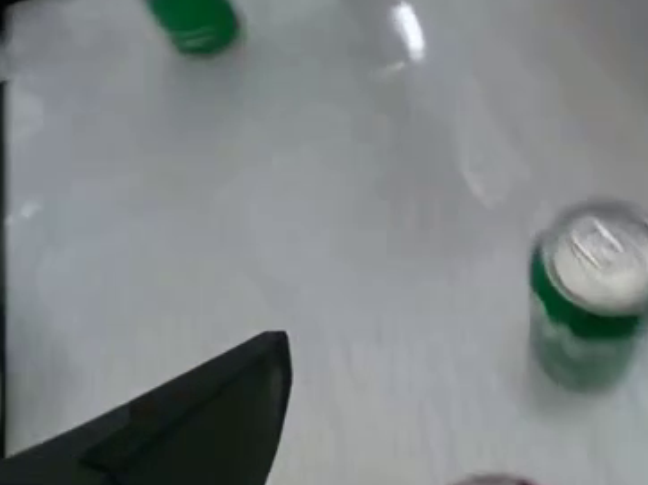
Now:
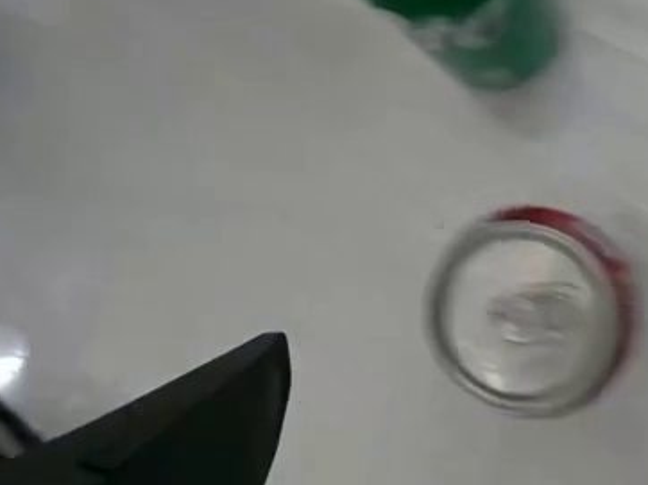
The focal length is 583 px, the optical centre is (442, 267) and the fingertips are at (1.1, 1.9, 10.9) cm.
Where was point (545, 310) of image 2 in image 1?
out of view
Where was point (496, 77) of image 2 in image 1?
[561, 375]
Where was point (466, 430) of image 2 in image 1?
out of view
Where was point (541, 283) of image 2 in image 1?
out of view
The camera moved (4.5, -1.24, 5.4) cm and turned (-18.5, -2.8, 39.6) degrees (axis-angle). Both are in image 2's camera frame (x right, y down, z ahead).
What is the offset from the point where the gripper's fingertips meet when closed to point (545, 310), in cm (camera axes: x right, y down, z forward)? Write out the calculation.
Same point in image 1: out of view, so can't triangulate
Estimated depth ≈ 16.9 cm
Right of the camera = (x − centre x) × depth / focal length = (545 − 442) × 16.9 / 583 = 3.0 cm
Down from the camera = (y − centre y) × depth / focal length = (310 − 267) × 16.9 / 583 = 1.2 cm
From the fingertips = (right, down, depth) − fingertips = (3.0, 1.2, 16.9) − (1.1, 1.9, 10.9) = (1.9, -0.7, 6.0) cm
Between the fingers? no
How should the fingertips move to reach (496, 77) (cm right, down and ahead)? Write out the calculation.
Same point in image 1: (561, 375)
Lens distortion: small
Corrected for the turn = (561, 375) rotated by (18.5, 2.8, -39.6) degrees = (570, 86)
Disparity in x = 570 − 496 = 74 px
Pixels from centre = 570 − 442 = 128 px
Depth = (focal length × move right − pixels from centre × move ahead) / disparity = (583 × 4.5 − 128 × 5.4) / 74 = (2623.5 − 691.2) / 74 = 1932.3 / 74 = 26.1 cm
Right of the camera = (x − centre x) × depth / focal length = (496 − 442) × 26.1 / 583 = 2.4 cm
Down from the camera = (y − centre y) × depth / focal length = (77 − 267) × 26.1 / 583 = -8.5 cm
From the fingertips = (right, down, depth) − fingertips = (2.4, -8.5, 26.1) − (1.1, 1.9, 10.9) = (1.3, -10.4, 15.2) cm
Between the fingers? no
